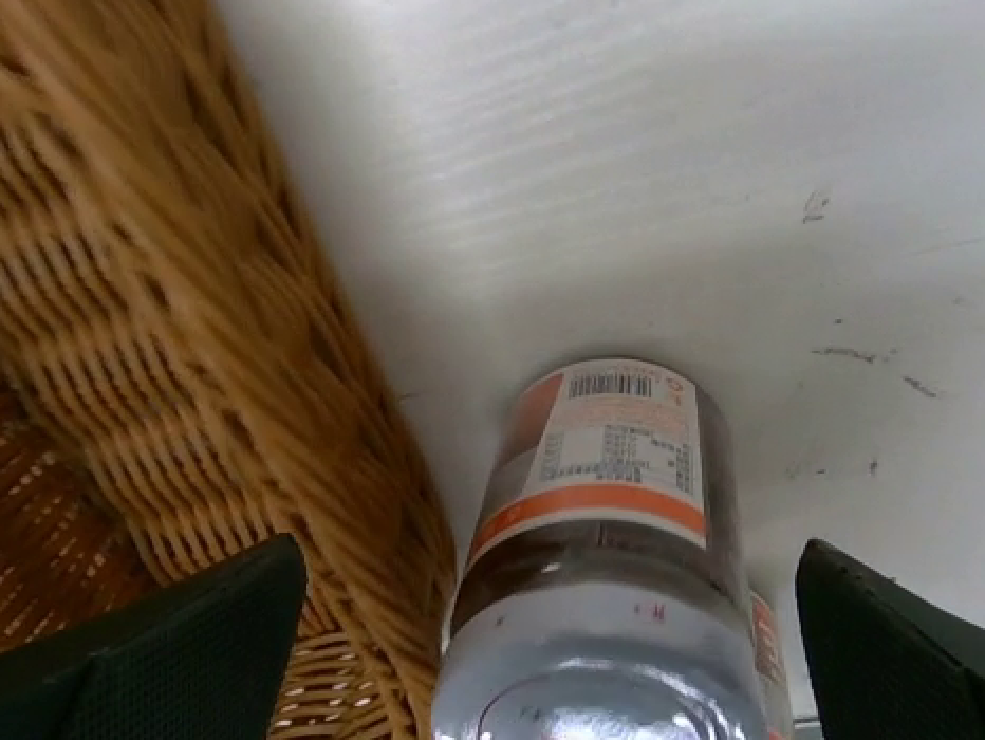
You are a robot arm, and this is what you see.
Input: gripper to the wicker tray at (x=102, y=197): go left or go right?
Output: left
Input: Tool tip moves 3 in along its heading. Still short of the wicker tray at (x=102, y=197) afterwards?
Output: Nope.
Input: What distance is the white-lidded jar at (x=599, y=705) from the camera at, in inches? Round it. Just the number.
Output: 6
